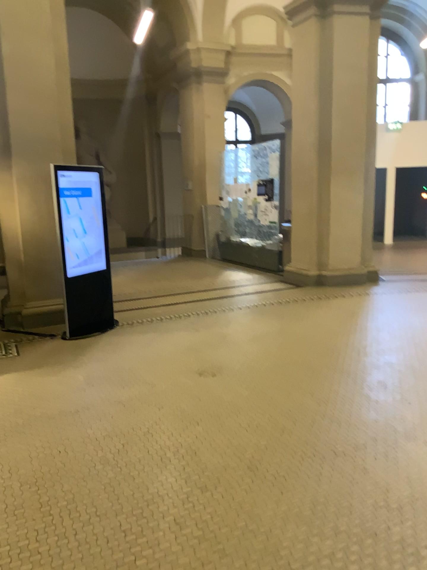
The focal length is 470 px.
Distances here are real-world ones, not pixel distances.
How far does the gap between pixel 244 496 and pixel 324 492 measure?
403 mm

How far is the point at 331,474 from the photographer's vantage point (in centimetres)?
250

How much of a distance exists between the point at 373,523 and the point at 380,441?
2.50 ft

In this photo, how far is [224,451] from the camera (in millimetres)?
2744

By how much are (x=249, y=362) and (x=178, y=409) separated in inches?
41.1

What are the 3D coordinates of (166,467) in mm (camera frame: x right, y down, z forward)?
(-254, 1045, 2605)

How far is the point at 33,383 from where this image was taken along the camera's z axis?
3840 mm

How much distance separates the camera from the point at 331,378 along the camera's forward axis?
3770 mm

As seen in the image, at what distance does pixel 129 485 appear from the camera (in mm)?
2457

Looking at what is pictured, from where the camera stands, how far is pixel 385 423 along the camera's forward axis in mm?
3047

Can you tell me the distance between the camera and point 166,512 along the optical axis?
88.5 inches

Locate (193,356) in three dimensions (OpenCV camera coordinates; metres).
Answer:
(-0.18, 0.72, 4.37)

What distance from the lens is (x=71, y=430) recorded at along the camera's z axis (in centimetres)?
305

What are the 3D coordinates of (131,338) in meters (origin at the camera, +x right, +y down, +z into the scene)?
(-0.86, 0.63, 4.96)

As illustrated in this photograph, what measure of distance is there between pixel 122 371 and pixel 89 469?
4.80 feet

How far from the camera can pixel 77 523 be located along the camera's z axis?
218cm
